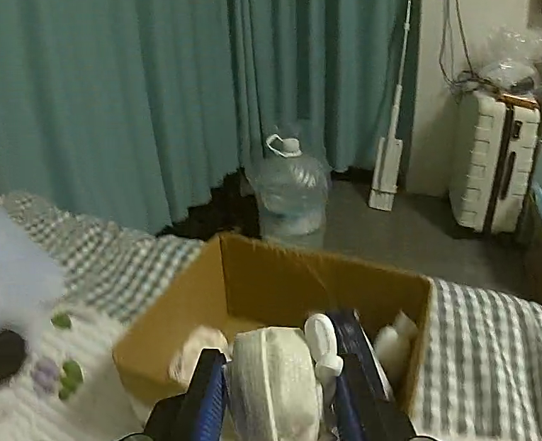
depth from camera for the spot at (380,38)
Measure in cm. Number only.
187.2
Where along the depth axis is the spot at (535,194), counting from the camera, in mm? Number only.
1446
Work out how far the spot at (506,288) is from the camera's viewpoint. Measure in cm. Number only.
148.5
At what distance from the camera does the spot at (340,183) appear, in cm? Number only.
223.3
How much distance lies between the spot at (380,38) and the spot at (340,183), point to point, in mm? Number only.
769
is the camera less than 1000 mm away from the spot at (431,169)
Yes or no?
no
